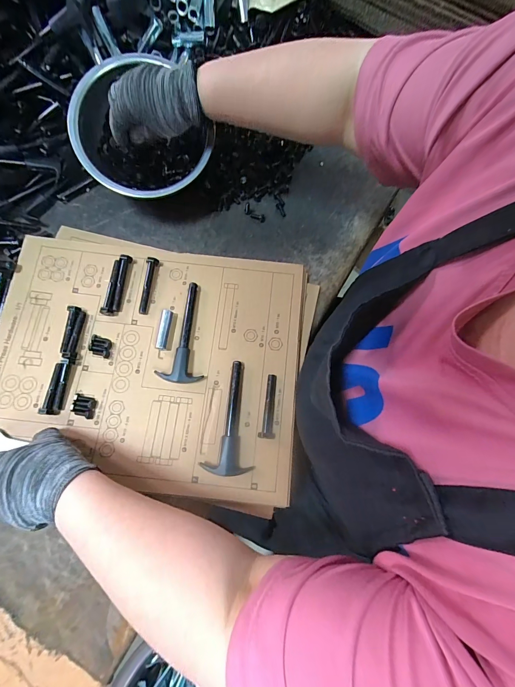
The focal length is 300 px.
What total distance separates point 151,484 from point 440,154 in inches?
16.30

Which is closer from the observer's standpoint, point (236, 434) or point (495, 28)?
point (495, 28)

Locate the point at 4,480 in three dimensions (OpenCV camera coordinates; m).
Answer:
(-0.224, 0.121, 0.264)

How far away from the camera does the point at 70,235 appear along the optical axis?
42.0 centimetres

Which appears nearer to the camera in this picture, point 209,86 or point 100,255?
point 209,86

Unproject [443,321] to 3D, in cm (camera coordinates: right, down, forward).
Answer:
(12.4, -1.5, 19.9)

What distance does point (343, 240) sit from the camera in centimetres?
44.4

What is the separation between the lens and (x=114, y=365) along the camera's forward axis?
372 mm

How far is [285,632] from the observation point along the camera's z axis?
16.6 centimetres

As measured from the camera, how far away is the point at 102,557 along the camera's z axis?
0.225 meters

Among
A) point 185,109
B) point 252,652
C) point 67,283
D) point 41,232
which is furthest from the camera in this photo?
point 41,232

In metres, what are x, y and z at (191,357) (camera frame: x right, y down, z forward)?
(-0.083, 0.017, 0.377)

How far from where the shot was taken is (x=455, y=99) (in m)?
0.207

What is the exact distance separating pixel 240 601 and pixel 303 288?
329mm

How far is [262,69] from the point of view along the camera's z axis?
30.0 centimetres

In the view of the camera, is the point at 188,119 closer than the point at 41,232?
Yes

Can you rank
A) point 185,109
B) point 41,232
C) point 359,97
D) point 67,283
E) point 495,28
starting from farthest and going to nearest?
1. point 41,232
2. point 67,283
3. point 185,109
4. point 359,97
5. point 495,28

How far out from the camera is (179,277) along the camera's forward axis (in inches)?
15.90

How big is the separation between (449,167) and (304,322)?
226mm

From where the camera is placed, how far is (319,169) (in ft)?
1.563

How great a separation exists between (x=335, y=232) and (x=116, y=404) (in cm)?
38.5

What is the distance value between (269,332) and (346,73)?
0.894 feet

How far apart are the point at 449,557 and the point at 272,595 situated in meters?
0.112
